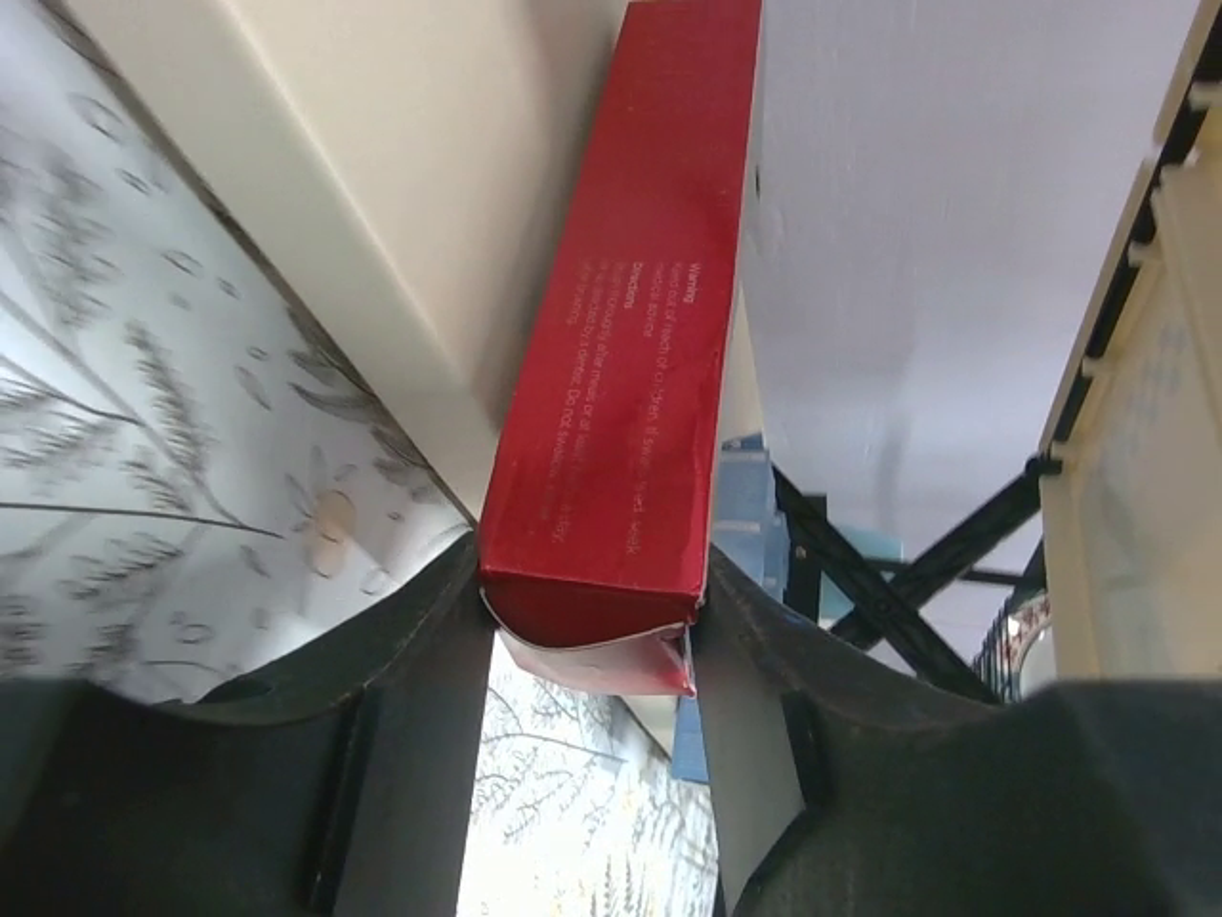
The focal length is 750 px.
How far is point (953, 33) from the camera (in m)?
0.35
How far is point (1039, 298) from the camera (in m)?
0.48
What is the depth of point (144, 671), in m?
0.11
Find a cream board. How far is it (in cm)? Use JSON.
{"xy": [403, 172], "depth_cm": 12.3}
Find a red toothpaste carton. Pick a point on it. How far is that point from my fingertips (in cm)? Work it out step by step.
Where the fingertips would meet: pixel (589, 556), depth: about 14.9 cm
Red toothpaste carton: pixel (640, 325), depth: about 14.9 cm
Forward = object depth - fingertip depth = 14.9 - 14.9 = 0.0 cm
Right of the fingertips: about 1.0 cm
Down from the fingertips: about -4.6 cm
Straight-line distance = sqrt(forward^2 + right^2 + down^2) = sqrt(0.0^2 + 1.0^2 + (-4.6)^2) = 4.7 cm
